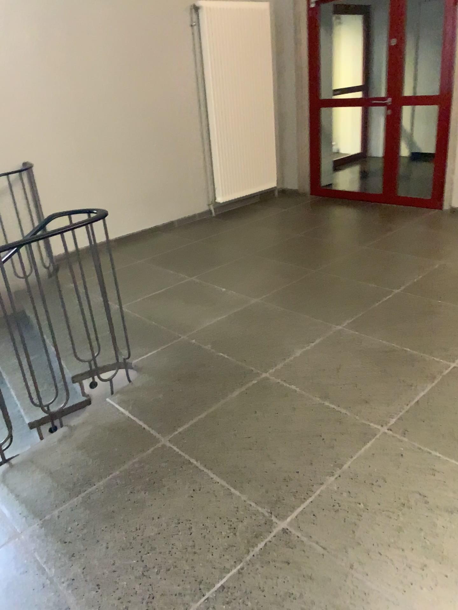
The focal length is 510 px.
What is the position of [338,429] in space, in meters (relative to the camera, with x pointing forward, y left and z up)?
(2.23, -0.49, -0.57)

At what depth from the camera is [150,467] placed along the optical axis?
83.4 inches

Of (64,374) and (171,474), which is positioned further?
(64,374)

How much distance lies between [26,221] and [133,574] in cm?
341

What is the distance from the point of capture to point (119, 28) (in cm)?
459

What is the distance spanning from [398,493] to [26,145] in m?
3.88

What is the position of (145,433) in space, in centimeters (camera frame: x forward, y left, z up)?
(232, 38, -62)

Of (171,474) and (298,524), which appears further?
(171,474)

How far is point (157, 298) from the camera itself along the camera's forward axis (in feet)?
12.2

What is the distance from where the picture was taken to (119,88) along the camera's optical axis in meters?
4.72

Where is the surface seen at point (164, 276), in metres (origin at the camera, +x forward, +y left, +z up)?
(4.11, 0.51, 0.18)

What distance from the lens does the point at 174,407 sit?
2.49 m

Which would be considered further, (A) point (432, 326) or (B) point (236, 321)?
(B) point (236, 321)

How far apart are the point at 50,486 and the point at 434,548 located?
145cm

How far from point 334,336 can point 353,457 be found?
3.38 ft

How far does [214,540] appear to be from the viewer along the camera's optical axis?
1747 mm

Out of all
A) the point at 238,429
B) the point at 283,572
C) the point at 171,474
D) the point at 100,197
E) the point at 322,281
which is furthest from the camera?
the point at 100,197

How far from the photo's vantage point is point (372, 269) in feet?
12.8

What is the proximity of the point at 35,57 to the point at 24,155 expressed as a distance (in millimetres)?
788

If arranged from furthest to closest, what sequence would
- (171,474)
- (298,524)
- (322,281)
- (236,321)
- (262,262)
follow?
(262,262), (322,281), (236,321), (171,474), (298,524)

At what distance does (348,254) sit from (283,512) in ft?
9.13

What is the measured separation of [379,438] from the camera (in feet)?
7.04

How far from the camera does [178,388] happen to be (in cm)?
264
